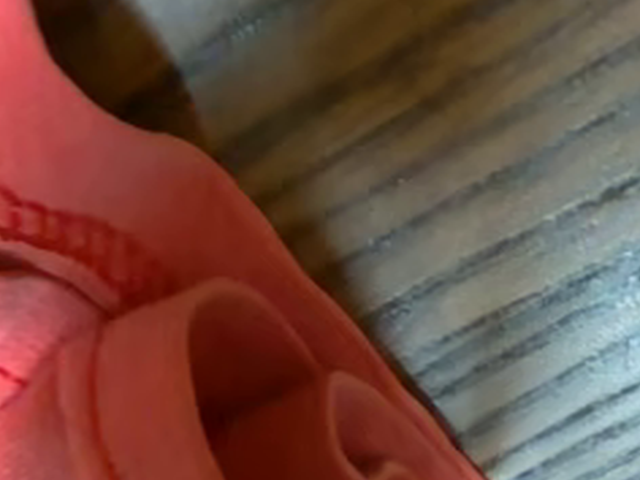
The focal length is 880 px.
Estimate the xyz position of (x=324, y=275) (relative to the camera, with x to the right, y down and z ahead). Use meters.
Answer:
(0.001, 0.004, 0.094)

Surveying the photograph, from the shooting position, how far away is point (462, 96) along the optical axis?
8.5cm

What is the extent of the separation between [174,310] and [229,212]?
0.43 inches

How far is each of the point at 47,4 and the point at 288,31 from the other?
0.071ft

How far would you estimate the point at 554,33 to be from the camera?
0.08 m

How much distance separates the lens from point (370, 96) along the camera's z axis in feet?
0.28

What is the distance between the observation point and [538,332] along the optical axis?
0.312ft

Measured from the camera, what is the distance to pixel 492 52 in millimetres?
83

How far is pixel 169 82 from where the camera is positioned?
8.6 centimetres

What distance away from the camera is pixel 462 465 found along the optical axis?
0.10 meters

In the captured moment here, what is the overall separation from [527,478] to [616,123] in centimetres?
4.5

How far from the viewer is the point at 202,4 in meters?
0.08

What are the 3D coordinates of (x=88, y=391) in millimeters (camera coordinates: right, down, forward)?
(-23, 16, 91)

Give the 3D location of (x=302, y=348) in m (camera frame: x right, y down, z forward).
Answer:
(-0.002, 0.011, 0.092)

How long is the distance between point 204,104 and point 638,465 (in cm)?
6.5

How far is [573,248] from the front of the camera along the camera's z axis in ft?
0.30

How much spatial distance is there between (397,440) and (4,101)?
52mm

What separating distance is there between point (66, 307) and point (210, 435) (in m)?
0.02
